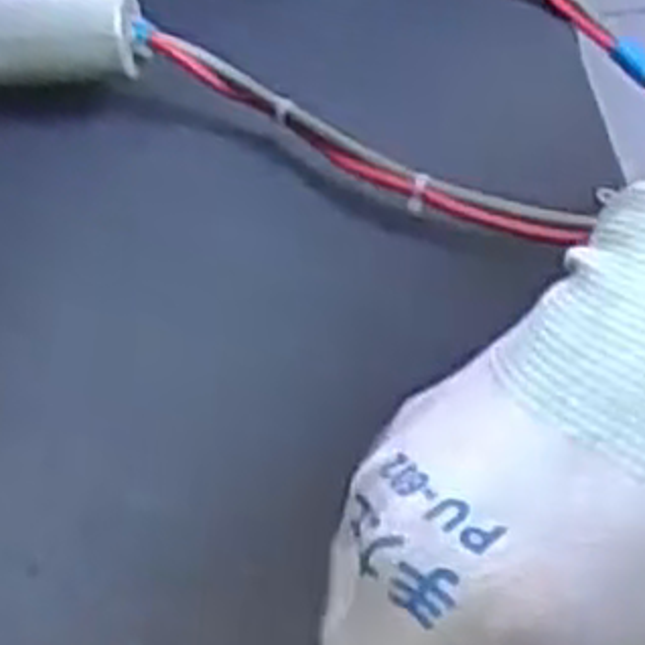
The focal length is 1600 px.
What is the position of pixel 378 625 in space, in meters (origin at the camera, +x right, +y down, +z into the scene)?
(0.010, 0.052, 0.277)

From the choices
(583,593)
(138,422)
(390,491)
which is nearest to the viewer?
(583,593)

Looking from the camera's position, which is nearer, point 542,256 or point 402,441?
point 402,441

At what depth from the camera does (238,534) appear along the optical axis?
44.3 centimetres

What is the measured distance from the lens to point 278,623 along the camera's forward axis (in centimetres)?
42.2

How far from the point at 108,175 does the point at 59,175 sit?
16mm

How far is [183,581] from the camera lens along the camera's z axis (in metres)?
0.436

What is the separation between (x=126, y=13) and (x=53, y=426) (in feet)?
0.479

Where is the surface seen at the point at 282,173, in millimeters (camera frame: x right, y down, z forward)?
(-13, -50, 541)

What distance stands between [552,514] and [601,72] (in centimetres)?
34.0

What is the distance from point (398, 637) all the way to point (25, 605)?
19.3 cm

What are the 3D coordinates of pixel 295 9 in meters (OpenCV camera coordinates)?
(-0.010, -0.119, 0.606)

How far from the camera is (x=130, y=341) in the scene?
19.54 inches

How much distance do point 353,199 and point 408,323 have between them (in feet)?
0.207

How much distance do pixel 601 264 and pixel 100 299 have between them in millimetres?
242

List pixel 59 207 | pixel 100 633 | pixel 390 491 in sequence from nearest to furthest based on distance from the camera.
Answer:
1. pixel 390 491
2. pixel 100 633
3. pixel 59 207

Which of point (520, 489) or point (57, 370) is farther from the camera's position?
point (57, 370)

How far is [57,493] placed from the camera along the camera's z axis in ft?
1.514

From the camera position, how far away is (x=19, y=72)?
54.5cm

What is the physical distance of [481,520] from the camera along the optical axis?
0.872 ft

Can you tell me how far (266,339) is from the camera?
49.2cm

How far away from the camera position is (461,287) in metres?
0.487

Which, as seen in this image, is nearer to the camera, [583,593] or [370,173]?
[583,593]
